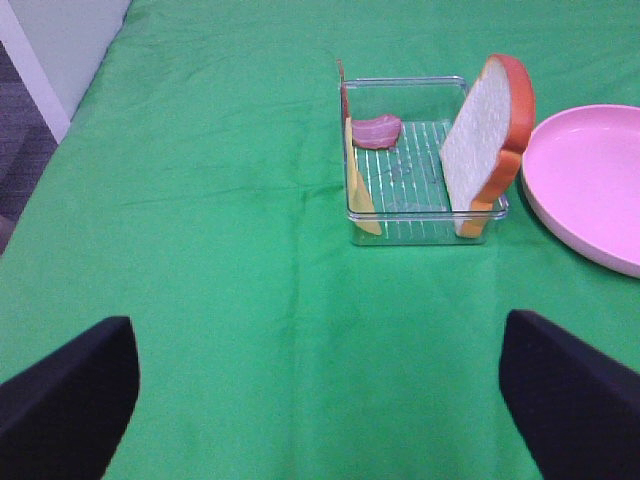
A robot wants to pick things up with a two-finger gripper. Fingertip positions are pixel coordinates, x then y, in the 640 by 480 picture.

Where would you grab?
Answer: [[457, 101], [563, 140]]

